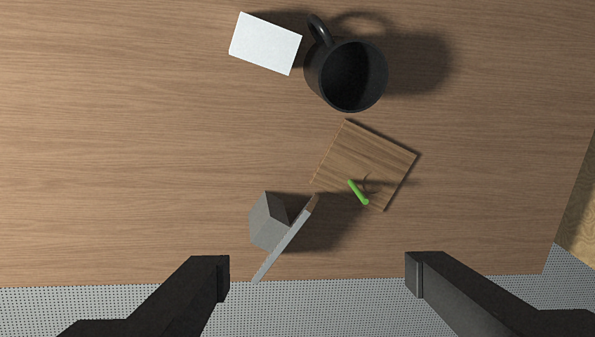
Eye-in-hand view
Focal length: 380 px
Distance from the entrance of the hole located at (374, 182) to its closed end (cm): 0.4 cm
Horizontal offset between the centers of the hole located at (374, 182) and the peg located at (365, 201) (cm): 3.6 cm
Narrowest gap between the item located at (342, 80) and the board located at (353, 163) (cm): 2.9 cm
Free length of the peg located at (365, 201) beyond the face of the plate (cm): 6.6 cm
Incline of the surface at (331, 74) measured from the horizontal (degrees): 0 degrees
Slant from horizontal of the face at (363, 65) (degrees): 89 degrees
